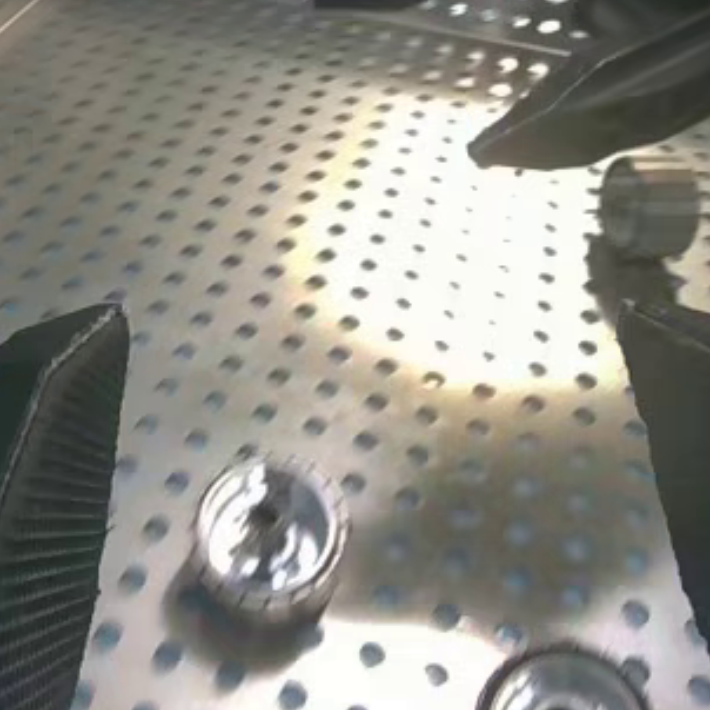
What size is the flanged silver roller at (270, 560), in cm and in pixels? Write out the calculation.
Physical size ~ 3.8 cm
Edge pixels: (270, 459), (270, 624)
Size in pixels = 624 - 459 = 165 px
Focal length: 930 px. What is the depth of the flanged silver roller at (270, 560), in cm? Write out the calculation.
Depth = focal length * physical size / size in pixels = 930 * 3.8 / 165 = 21.4 cm
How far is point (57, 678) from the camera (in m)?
0.075
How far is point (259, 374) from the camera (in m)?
0.274
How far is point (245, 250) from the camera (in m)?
0.317
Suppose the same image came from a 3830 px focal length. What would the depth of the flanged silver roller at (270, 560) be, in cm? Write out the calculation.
Depth = focal length * physical size / size in pixels = 3830 * 3.8 / 165 = 88.2 cm
